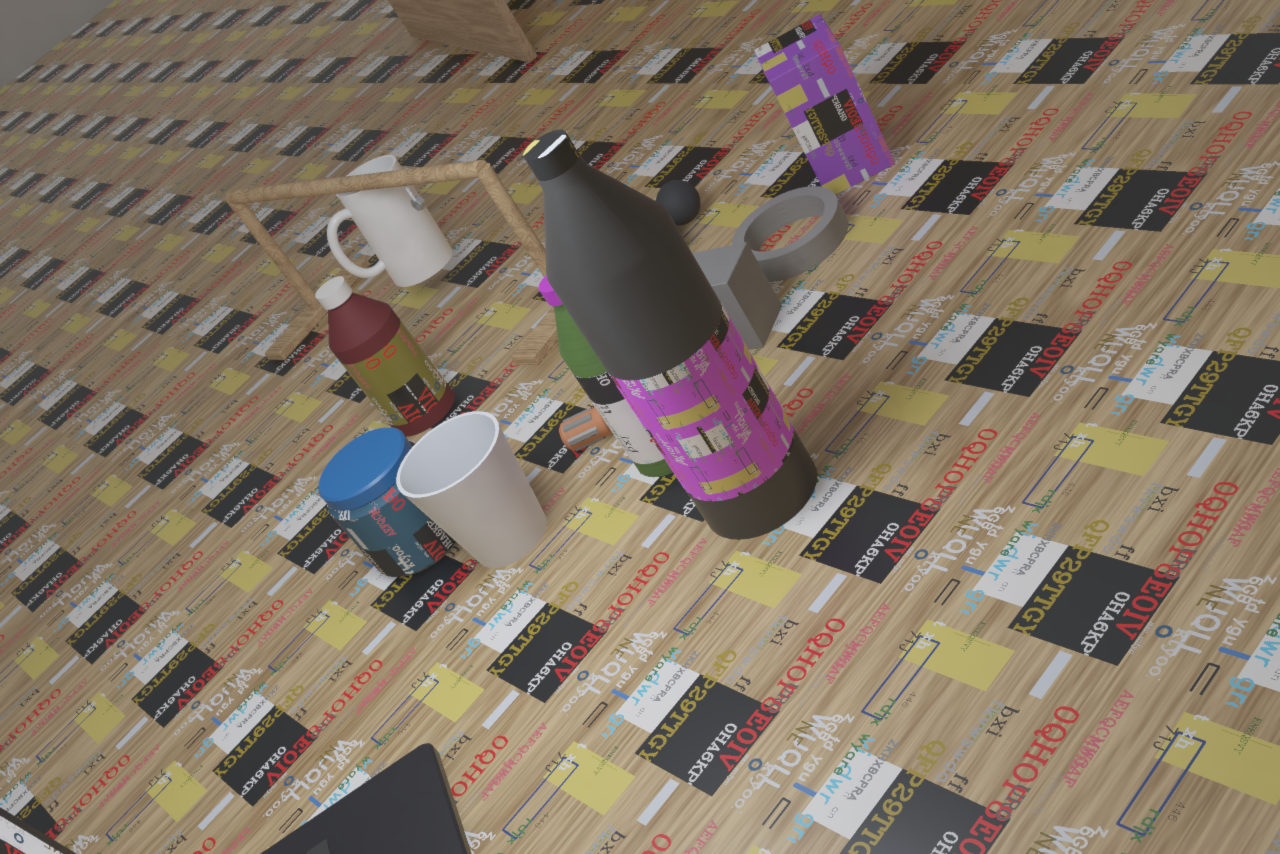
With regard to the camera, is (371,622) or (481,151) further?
(481,151)

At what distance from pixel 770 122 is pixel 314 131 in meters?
0.927

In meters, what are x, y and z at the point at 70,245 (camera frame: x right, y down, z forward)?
(-0.899, -0.287, 2.361)

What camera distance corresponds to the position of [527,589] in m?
1.123

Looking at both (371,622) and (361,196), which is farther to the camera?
(361,196)

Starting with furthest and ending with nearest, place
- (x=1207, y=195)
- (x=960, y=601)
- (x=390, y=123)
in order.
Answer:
(x=390, y=123) → (x=1207, y=195) → (x=960, y=601)

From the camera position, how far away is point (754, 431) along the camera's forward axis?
99.6 cm

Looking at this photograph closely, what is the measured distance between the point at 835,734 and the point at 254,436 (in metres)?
0.855

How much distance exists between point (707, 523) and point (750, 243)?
13.43 inches

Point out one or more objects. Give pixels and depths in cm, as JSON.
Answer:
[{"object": "bottle", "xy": [384, 359], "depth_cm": 133.1}, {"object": "mug", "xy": [391, 230], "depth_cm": 148.9}]

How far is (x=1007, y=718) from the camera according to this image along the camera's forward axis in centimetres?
82.5

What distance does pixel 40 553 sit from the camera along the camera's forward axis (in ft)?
5.193

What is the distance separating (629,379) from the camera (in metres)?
0.966

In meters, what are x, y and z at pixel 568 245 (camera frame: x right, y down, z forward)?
(-0.044, -0.111, 0.916)

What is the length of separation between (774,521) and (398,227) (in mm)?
625

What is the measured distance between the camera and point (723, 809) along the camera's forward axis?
87.5cm

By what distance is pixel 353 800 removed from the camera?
1023 millimetres

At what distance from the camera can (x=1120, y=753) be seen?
774mm
